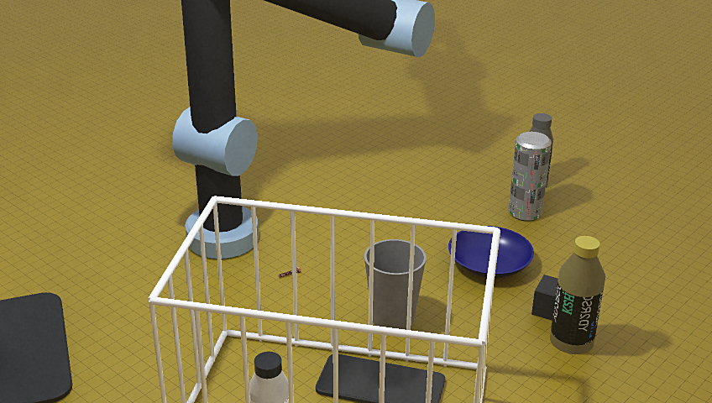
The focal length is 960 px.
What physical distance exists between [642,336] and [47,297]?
0.800 meters

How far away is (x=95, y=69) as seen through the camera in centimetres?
199.4

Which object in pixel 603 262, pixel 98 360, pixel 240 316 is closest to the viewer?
pixel 240 316

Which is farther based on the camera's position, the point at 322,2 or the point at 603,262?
the point at 603,262

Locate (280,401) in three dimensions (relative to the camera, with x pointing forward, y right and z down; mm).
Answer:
(1055, -82, 219)

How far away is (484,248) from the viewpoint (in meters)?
1.433

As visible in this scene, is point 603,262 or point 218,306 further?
point 603,262

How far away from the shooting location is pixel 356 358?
121.5 centimetres

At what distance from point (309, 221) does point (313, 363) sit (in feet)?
1.094

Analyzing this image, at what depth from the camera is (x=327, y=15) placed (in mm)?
1342

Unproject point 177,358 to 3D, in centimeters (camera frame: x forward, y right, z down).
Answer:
(108.6, -20.1, 17.6)

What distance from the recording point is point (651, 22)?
2251 mm

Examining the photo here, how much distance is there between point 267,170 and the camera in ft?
5.371

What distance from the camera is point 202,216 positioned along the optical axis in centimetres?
111.6

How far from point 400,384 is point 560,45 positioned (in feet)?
3.849

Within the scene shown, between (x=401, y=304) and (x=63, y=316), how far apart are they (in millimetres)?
450

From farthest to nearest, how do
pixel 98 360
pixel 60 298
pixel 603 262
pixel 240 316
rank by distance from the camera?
pixel 603 262, pixel 60 298, pixel 98 360, pixel 240 316

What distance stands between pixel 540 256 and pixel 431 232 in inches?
6.63

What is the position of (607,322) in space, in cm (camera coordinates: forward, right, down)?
(129.3, 33.7, 16.3)

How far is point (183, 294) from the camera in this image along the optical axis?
52.73 inches

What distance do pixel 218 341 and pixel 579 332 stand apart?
1.508 ft

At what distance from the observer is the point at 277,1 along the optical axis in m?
1.295
